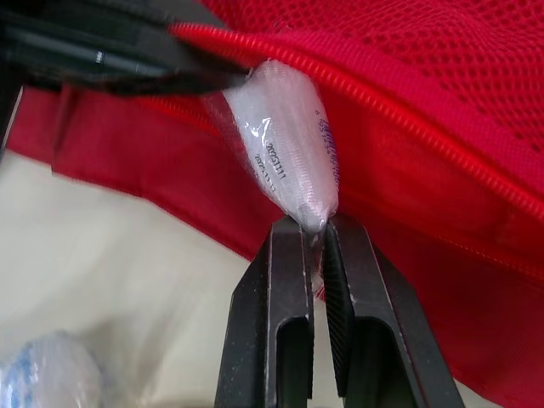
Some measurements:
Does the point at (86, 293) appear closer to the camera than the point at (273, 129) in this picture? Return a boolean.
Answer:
false
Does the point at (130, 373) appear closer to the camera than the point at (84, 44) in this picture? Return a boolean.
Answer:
false
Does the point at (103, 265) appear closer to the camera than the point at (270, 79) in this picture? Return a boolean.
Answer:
false
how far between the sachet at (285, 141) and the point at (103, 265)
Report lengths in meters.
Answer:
Between the sachet at (285, 141) and the point at (103, 265), the distance is 0.099 m.
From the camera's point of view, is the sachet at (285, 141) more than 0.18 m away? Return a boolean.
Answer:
false
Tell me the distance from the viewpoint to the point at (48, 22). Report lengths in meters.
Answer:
From the look of it, the point at (48, 22) is 0.076 m from the camera.
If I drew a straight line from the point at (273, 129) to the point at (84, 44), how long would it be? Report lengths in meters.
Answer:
The point at (84, 44) lies at a distance from the point at (273, 129) of about 0.048 m.
